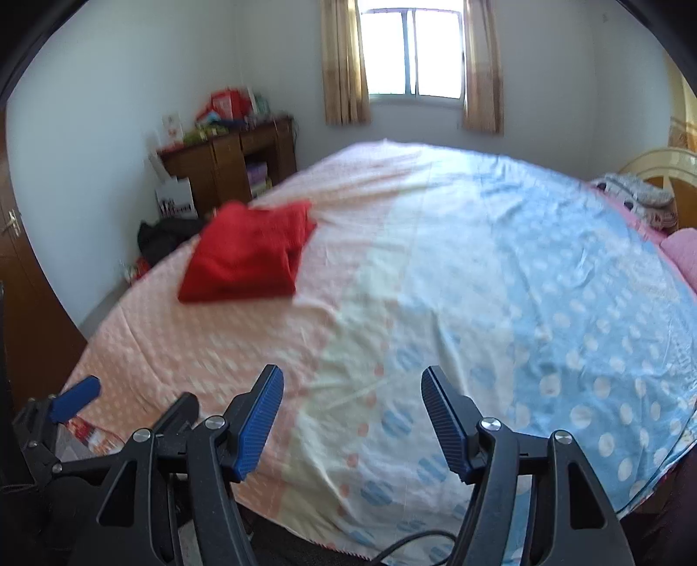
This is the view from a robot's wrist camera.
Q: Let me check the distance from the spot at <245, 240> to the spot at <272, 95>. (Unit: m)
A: 2.49
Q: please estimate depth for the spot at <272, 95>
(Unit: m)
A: 1.95
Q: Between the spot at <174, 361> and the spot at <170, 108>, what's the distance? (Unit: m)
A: 2.21
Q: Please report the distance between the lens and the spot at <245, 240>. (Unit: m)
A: 0.41
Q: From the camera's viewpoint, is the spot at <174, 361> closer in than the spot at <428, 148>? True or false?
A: true
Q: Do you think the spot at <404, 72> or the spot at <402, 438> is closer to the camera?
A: spot at <402, 438>
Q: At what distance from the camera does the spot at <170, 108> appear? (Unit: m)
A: 1.31
